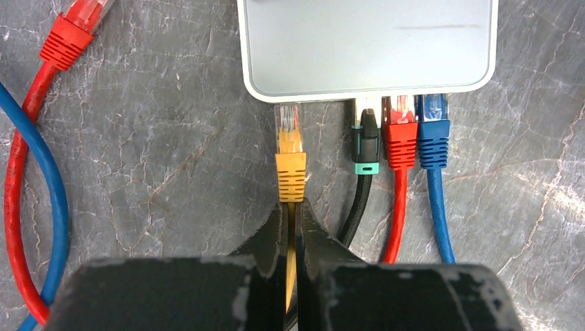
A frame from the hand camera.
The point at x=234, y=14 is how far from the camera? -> about 0.137 meters
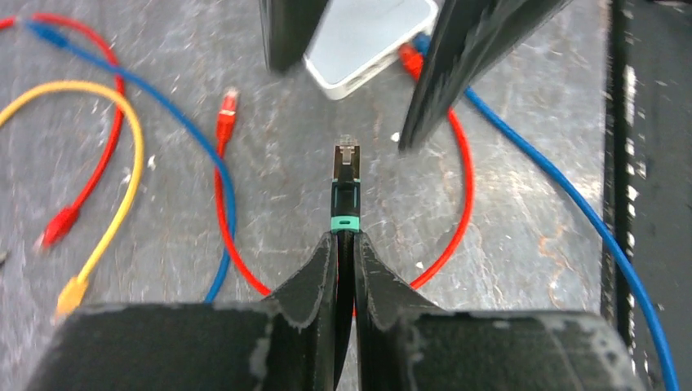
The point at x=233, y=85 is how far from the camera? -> about 0.295 meters
